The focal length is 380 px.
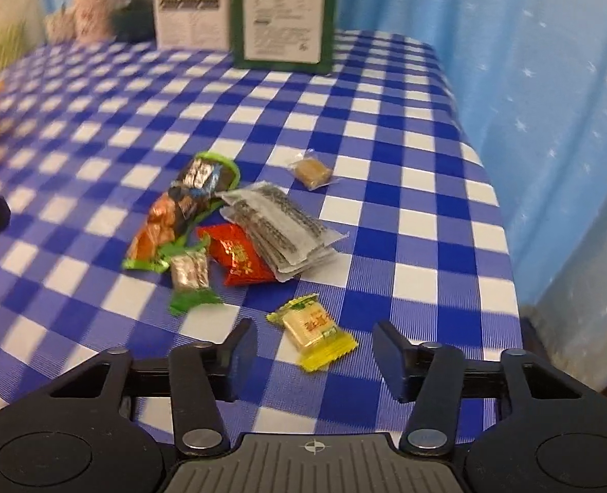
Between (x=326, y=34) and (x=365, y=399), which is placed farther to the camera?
(x=326, y=34)

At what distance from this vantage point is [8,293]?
212mm

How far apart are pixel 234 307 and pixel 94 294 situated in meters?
0.094

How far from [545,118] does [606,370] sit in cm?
73.1

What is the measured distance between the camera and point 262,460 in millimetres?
54

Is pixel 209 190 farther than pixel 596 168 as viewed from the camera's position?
No

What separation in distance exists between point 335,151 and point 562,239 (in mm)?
773

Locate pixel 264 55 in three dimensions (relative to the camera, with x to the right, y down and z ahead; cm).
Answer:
(-5.0, -23.9, 44.1)

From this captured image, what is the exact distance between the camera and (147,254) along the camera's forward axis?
0.751 ft

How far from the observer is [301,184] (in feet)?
0.981

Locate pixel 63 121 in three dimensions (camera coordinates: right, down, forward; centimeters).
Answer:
(-28.5, -14.5, 37.3)

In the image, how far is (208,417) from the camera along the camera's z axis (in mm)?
65

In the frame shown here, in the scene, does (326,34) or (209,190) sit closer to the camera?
(209,190)

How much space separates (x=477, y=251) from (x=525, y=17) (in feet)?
1.853

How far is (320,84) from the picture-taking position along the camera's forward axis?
0.425m

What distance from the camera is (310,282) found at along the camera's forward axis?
234mm

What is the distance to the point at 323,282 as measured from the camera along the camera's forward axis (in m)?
0.234
